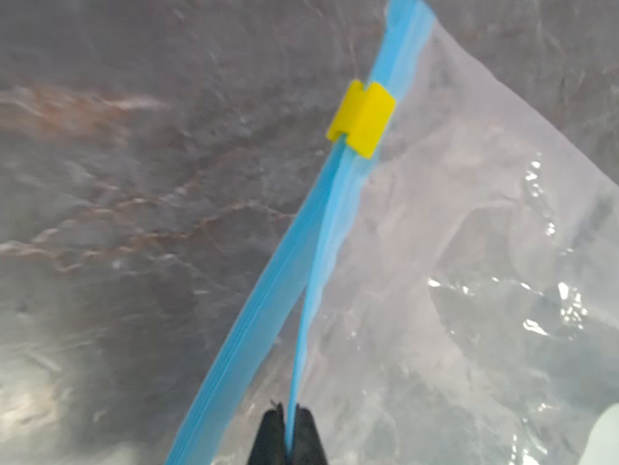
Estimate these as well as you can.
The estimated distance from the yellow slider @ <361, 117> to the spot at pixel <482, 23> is 3 in.
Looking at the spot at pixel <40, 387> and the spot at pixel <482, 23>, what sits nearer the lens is the spot at pixel <40, 387>.
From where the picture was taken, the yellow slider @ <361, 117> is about 3 in away.
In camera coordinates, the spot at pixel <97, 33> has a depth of 4 in.
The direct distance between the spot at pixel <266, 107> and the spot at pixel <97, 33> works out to 2 in.
